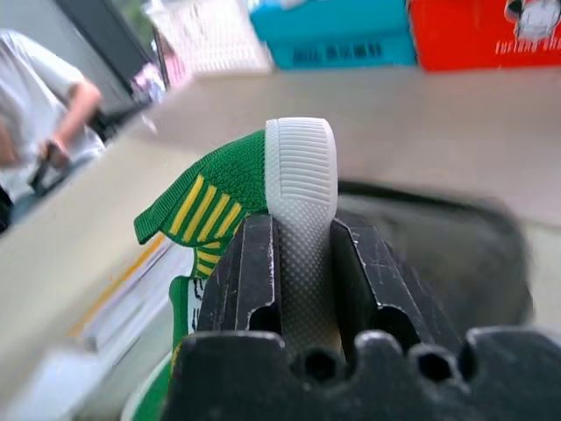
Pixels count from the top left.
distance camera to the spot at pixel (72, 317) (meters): 0.318
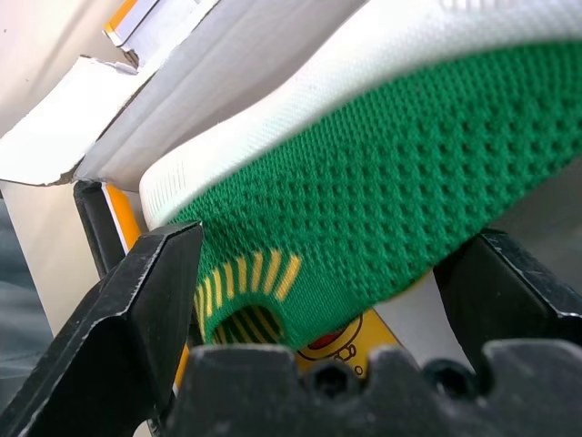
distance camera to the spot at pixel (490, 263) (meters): 0.069
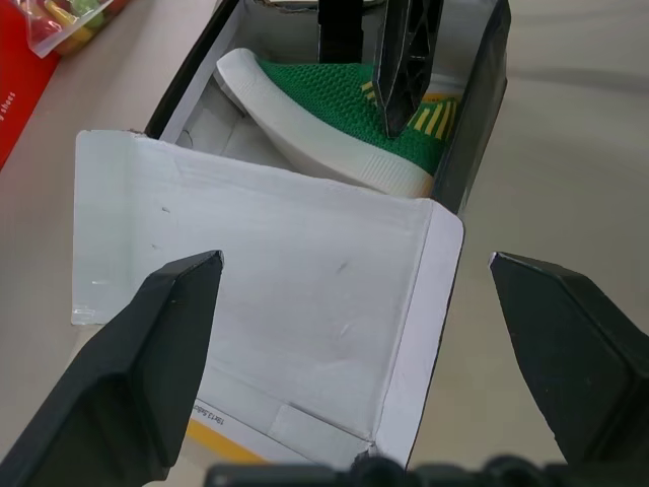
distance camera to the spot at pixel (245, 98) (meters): 0.203
